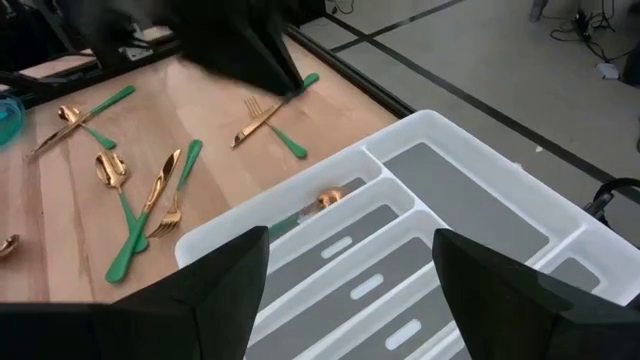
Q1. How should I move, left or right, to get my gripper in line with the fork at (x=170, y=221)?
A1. That's left.

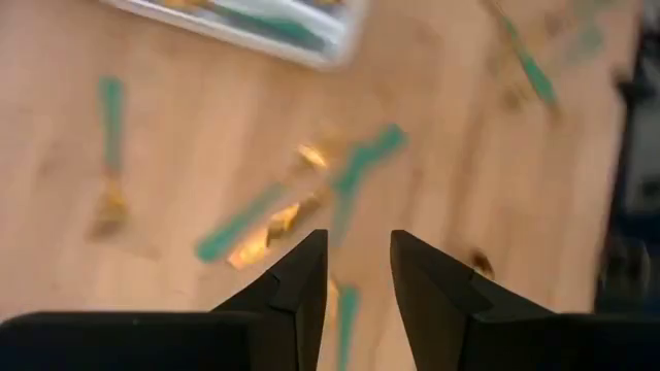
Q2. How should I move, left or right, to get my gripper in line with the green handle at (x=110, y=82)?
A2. That's left.

